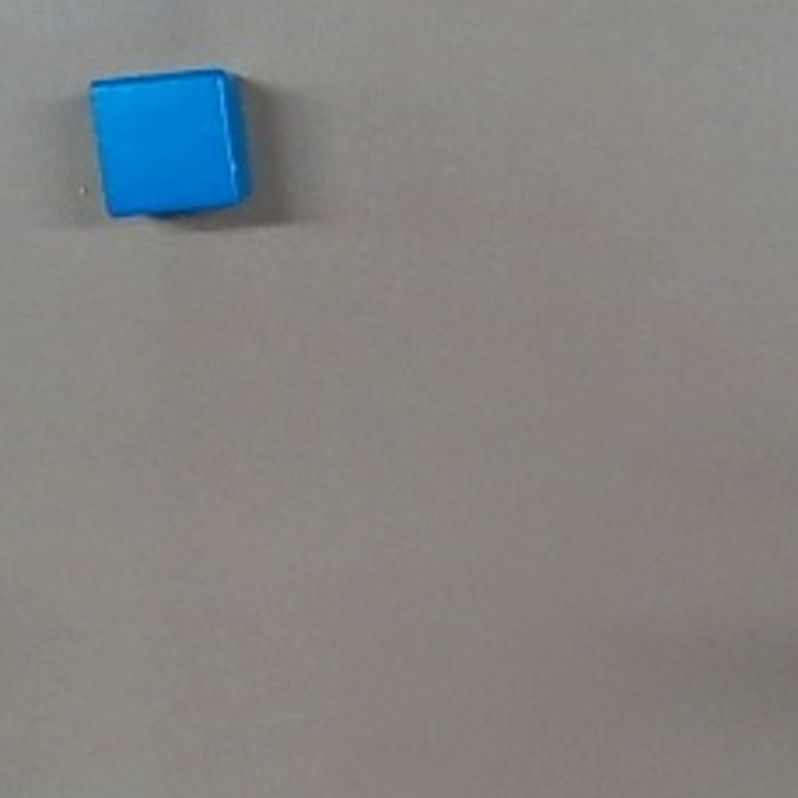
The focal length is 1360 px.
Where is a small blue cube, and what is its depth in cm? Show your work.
Pixel: (169, 131)
Edge pixels: (101, 152), (243, 134)
Apparent span = √((243 − 101)² + (152 − 134)²) = 143 px
True span ≈ 5.3 cm
Depth = focal length × true span / apparent span = 1360 × 5.3 / 143 = 50.4 cm
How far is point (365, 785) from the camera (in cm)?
61.6
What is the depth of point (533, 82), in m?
0.538
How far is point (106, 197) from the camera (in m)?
0.502
